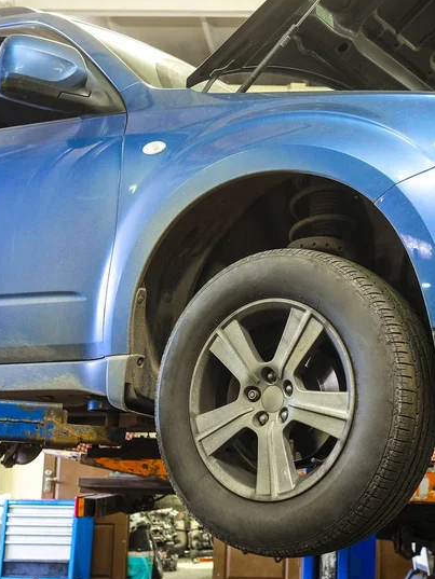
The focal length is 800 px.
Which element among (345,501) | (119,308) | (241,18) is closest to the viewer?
(345,501)

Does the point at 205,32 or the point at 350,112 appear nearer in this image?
the point at 350,112

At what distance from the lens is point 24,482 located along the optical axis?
9265 millimetres

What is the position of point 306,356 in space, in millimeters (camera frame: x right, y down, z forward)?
(180, 136, 1627)

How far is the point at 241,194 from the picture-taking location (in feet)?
6.39

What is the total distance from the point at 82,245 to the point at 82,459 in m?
1.93

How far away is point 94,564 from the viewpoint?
8152 mm

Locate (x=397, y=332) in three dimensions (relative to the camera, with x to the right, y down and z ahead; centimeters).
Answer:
(35, 8, 155)

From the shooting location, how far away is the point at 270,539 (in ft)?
5.30

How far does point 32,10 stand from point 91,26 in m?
0.21

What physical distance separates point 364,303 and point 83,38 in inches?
47.2

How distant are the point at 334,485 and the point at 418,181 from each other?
2.00ft

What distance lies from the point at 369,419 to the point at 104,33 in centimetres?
146

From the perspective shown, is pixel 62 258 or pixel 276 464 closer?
pixel 276 464

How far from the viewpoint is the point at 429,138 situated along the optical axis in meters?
1.57

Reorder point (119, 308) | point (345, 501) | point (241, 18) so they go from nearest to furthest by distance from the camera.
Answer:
point (345, 501)
point (119, 308)
point (241, 18)

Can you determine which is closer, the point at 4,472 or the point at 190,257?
the point at 190,257

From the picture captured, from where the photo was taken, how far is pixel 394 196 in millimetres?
1552

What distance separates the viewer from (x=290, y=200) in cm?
204

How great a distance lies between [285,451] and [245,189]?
652mm

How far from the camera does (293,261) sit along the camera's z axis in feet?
5.59

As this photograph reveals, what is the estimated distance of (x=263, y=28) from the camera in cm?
208

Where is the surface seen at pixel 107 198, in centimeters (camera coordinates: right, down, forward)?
(-28, -23, 199)
